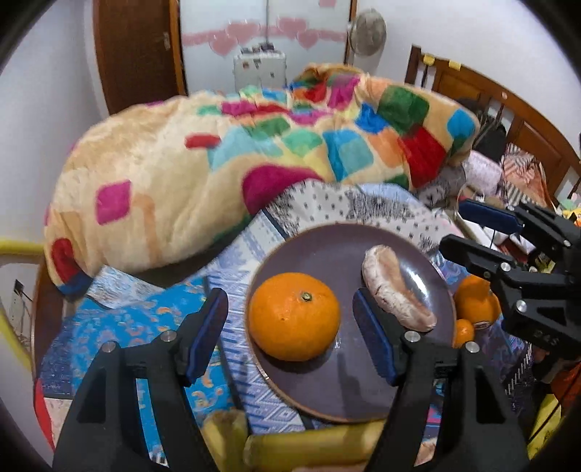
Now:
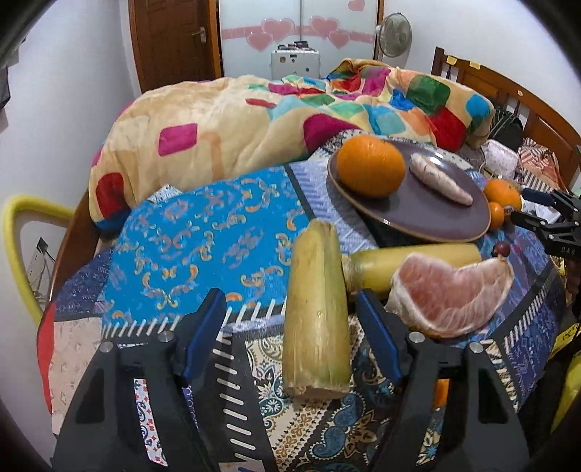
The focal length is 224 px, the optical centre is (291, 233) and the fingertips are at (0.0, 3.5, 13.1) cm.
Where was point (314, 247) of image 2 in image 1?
[217, 446]
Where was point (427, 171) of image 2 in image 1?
[380, 295]
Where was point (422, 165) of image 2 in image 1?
[375, 285]
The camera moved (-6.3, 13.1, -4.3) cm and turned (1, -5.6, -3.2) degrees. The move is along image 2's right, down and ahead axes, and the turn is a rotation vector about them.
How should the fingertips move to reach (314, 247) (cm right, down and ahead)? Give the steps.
In image 1: (217, 446)
Lens distortion: too large to triangulate
Estimated depth ≈ 13.6 cm
Right of the camera = (x − centre x) × depth ÷ focal length = (314 − 291) × 13.6 ÷ 224 = 1.4 cm
Down from the camera = (y − centre y) × depth ÷ focal length = (247 − 233) × 13.6 ÷ 224 = 0.8 cm
From the fingertips = (right, down, depth) − fingertips = (1.4, 0.8, 13.6) − (0.0, 3.5, 13.1) = (1.4, -2.7, 0.5) cm
Between the fingers? no
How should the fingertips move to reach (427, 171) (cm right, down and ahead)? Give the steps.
In image 1: (380, 295)
Lens distortion: too large to triangulate
Estimated depth ≈ 21.0 cm
Right of the camera ≈ 15.3 cm
Down from the camera ≈ -7.0 cm
From the fingertips = (right, down, depth) − fingertips = (15.3, -7.0, 21.0) − (0.0, 3.5, 13.1) = (15.3, -10.5, 7.9) cm
Between the fingers? no
